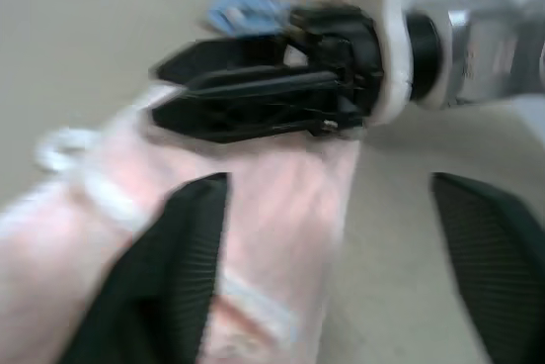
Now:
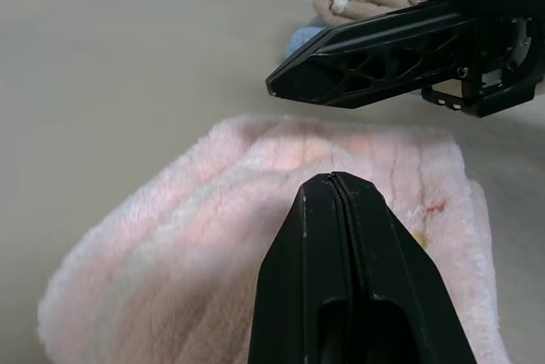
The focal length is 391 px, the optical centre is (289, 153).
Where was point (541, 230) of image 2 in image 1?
[415, 186]
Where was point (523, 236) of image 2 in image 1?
[398, 191]
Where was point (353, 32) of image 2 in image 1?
moved
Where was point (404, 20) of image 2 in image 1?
moved
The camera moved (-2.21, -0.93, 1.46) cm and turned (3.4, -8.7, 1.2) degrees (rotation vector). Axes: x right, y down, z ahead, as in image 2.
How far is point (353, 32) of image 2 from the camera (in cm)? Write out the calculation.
In image 1: it moved, so can't triangulate
Estimated depth: about 13.3 cm
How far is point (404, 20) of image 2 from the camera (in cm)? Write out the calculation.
In image 1: it moved, so can't triangulate
Estimated depth: about 13.6 cm
